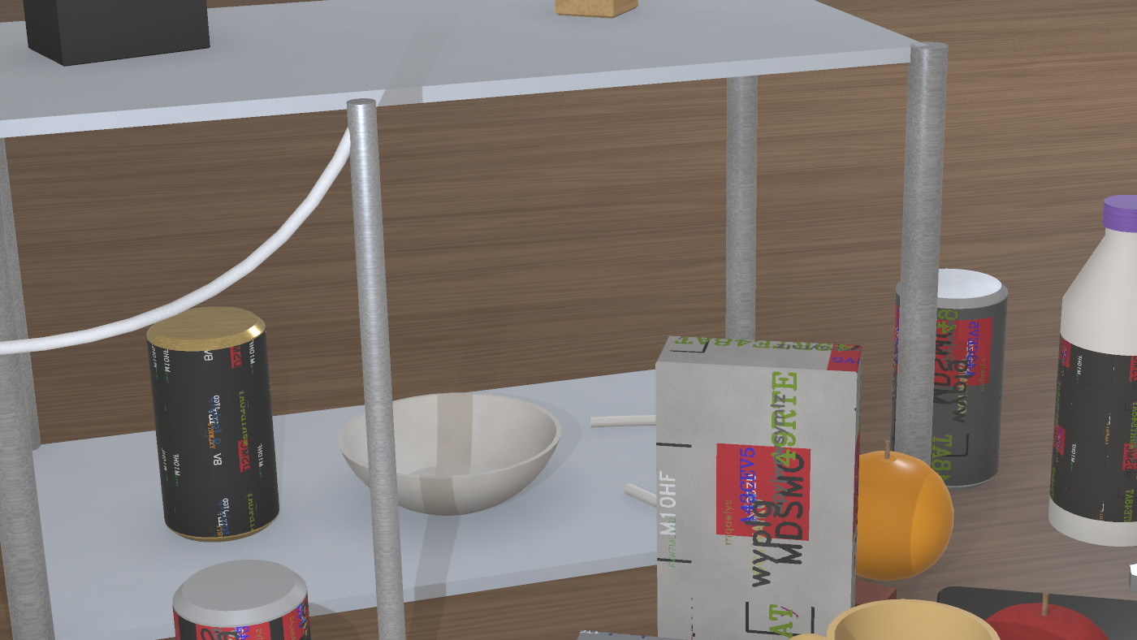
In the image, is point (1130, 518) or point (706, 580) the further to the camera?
point (1130, 518)

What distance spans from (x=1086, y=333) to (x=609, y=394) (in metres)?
0.358

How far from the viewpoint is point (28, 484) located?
952mm

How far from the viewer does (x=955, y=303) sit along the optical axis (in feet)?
3.672

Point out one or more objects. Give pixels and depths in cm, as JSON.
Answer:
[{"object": "bowl", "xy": [459, 449], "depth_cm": 118.9}]

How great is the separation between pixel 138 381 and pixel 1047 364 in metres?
0.644

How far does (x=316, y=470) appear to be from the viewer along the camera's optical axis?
1190 mm

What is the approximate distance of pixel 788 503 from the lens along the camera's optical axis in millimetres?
917

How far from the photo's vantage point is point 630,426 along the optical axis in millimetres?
1246

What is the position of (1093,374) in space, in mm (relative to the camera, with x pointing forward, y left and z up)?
(1058, -288, -30)

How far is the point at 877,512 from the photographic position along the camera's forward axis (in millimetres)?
1014

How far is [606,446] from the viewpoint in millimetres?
1216

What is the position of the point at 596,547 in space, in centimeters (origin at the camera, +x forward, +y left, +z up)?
(107.9, -1.6, -12.7)

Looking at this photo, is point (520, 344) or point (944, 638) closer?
point (944, 638)

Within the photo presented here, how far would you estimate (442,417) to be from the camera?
47.07 inches

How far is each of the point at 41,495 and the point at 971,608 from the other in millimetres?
554

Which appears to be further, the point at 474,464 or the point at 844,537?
the point at 474,464

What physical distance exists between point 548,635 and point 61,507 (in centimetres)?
33.0
